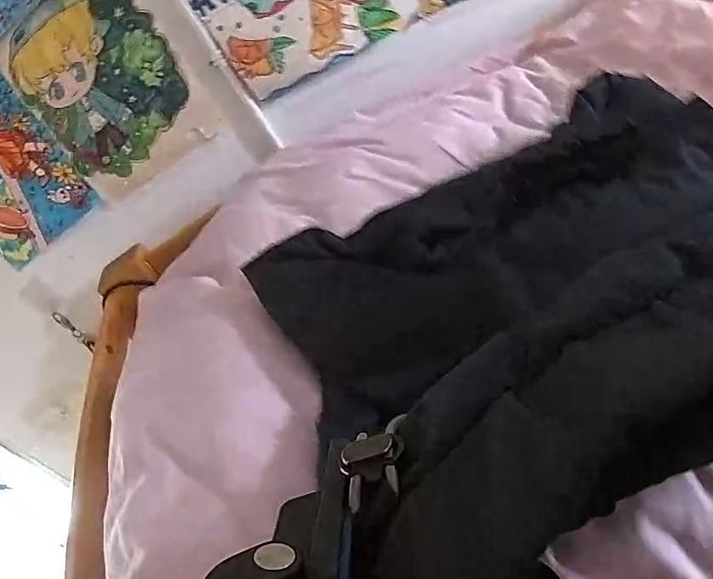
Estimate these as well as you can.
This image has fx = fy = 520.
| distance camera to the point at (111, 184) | 773 mm. |
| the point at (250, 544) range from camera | 311 mm. |
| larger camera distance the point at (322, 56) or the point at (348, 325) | The point at (322, 56). |
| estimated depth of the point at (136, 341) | 588 mm. |
